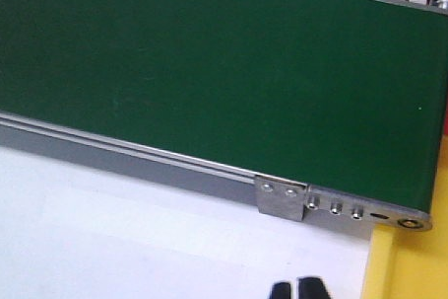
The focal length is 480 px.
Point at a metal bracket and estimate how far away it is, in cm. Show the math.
Location: (280, 197)
Endpoints: (255, 192), (303, 203)
Span in the image = sqrt((303 - 255)**2 + (203 - 192)**2) = 49 px
Real span ~ 3.4 cm
Distance = focal length * real span / span in the image = 480 * 3.4 / 49 = 33.3 cm
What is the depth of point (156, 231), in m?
0.36
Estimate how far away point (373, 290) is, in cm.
31.7
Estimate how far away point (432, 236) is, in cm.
35.8
